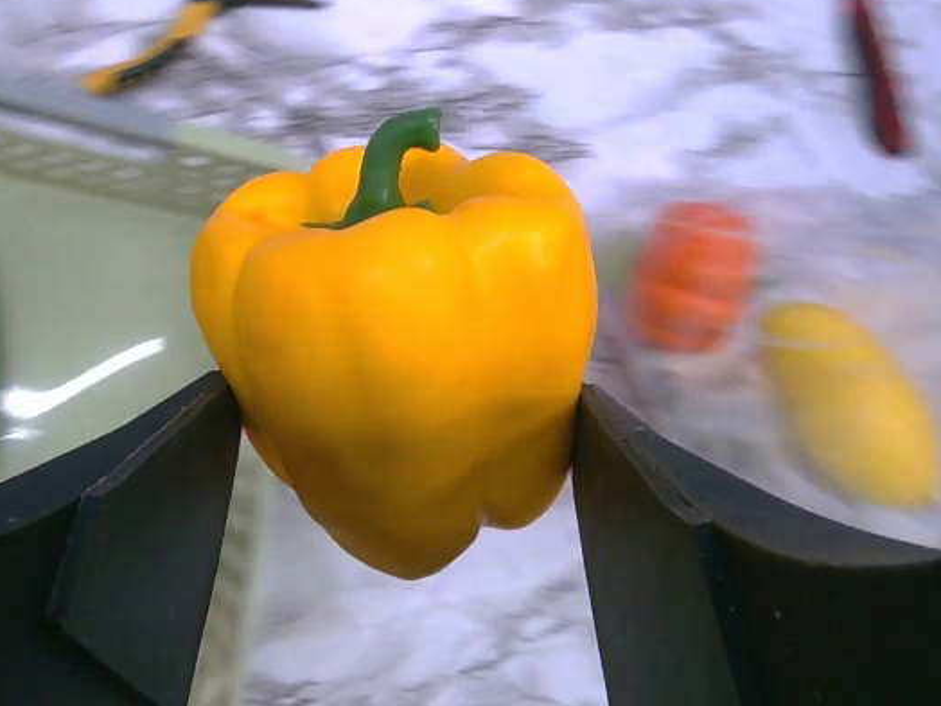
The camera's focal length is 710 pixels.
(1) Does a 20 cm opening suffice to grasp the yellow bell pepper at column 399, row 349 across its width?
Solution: Yes.
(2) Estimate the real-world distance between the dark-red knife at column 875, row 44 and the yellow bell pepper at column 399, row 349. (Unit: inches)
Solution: Roughly 26.4 in.
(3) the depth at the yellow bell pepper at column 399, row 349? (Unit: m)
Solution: That's 0.107 m.
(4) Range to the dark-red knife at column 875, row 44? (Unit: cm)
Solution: It's roughly 60.0 cm from the lens.
